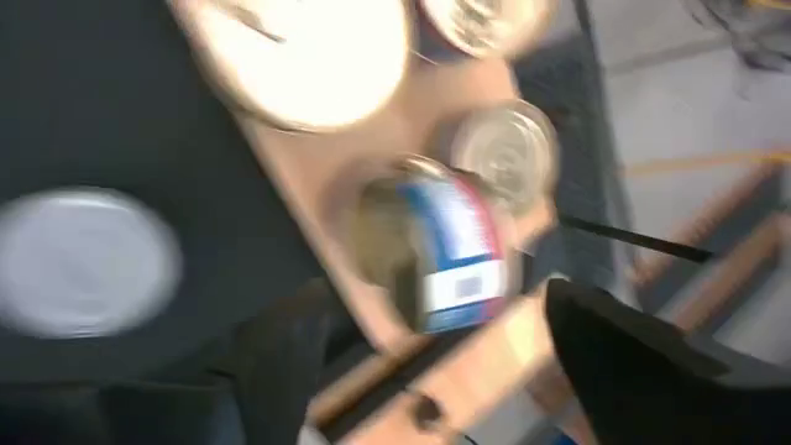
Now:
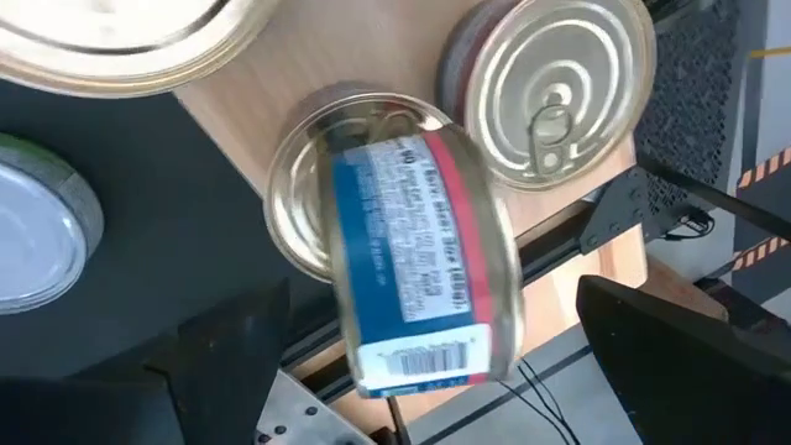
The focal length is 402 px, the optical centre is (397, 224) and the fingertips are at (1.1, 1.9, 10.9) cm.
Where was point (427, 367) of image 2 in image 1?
[467, 291]
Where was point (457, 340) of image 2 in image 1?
[484, 271]
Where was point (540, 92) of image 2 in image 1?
[498, 163]
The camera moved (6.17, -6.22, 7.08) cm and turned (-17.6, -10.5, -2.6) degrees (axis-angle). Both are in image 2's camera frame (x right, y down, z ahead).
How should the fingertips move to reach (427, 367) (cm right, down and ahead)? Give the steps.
In image 1: (467, 291)
Lens distortion: small
Corrected for the turn = (467, 291) rotated by (17.6, 10.5, 2.6) degrees = (546, 171)
Shift in y = 171 - 367 = -196 px
Pixels from centre = 171 - 224 = -53 px
Depth = (focal length * move down - pixels from centre * move ahead) / shift = (402 * (-6.22) - (-53) * 7.08) / (-196) = (-2500.44 - (-375.24)) / (-196) = -2125.2 / (-196) = 10.8 cm
Right of the camera = (x - centre x) * depth / focal length = (427 - 397) * 10.8 / 402 = 0.8 cm
Down from the camera = (y - centre y) * depth / focal length = (367 - 224) * 10.8 / 402 = 3.8 cm
From the fingertips = (right, down, depth) - fingertips = (0.8, 3.8, 10.8) - (1.1, 1.9, 10.9) = (-0.3, 1.9, -0.1) cm
Between the fingers? no
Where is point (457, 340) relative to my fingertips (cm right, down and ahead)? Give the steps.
In image 1: (484, 271)
Lens distortion: small
Corrected for the turn = (484, 271) rotated by (17.6, 10.5, 2.6) degrees = (568, 151)
Shift in y = 151 - 340 = -189 px
Pixels from centre = 151 - 224 = -73 px
Depth = (focal length * move down - pixels from centre * move ahead) / shift = (402 * (-6.22) - (-73) * 7.08) / (-189) = (-2500.44 - (-516.84)) / (-189) = -1983.6 / (-189) = 10.5 cm
Right of the camera = (x - centre x) * depth / focal length = (457 - 397) * 10.5 / 402 = 1.6 cm
Down from the camera = (y - centre y) * depth / focal length = (340 - 224) * 10.5 / 402 = 3.0 cm
From the fingertips = (right, down, depth) - fingertips = (1.6, 3.0, 10.5) - (1.1, 1.9, 10.9) = (0.5, 1.1, -0.4) cm
Between the fingers? yes
